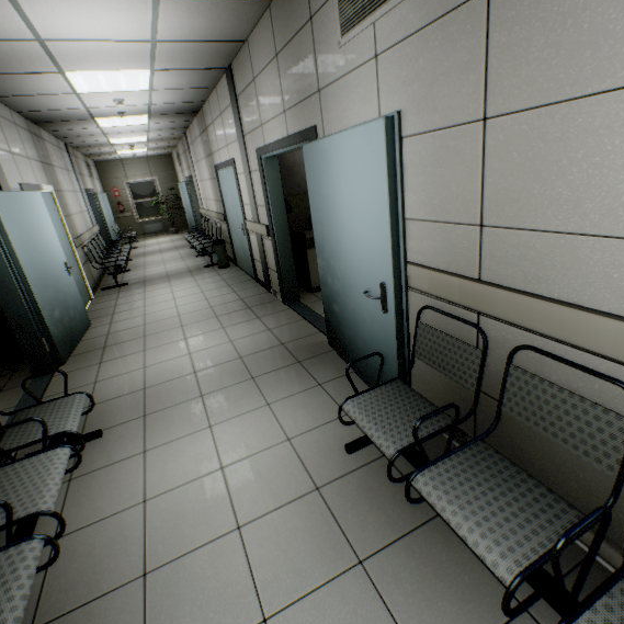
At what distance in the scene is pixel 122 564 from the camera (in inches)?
76.3

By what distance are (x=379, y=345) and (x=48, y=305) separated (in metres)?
4.03

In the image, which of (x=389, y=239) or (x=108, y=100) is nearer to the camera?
(x=389, y=239)

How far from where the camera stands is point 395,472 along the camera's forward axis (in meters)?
2.24

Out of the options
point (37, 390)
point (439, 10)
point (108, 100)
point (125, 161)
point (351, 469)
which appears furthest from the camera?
point (125, 161)

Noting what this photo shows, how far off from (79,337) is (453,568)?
16.9ft

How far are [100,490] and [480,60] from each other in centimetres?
332

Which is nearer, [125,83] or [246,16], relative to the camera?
[246,16]

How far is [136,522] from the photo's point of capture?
2163 millimetres

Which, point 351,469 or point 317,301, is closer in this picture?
point 351,469

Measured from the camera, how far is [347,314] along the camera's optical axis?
3.11 m

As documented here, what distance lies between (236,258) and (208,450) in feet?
19.0

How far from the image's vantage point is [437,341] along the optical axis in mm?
2139

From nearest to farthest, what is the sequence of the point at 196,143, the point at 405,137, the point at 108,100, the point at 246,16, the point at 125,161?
the point at 405,137 → the point at 246,16 → the point at 108,100 → the point at 196,143 → the point at 125,161

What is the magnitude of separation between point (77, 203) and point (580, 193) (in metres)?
9.86

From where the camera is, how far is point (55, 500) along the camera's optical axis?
1835 mm

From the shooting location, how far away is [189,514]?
7.09 feet

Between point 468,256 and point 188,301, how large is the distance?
17.0 ft

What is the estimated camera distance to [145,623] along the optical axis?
1.66m

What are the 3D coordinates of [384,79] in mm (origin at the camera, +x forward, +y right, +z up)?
(2093, 442, 1419)

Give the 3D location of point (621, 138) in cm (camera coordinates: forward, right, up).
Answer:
(116, 104, 59)

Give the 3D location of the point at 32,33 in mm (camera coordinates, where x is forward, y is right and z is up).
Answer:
(3089, -2511, 2505)

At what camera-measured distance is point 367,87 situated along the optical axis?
7.38ft
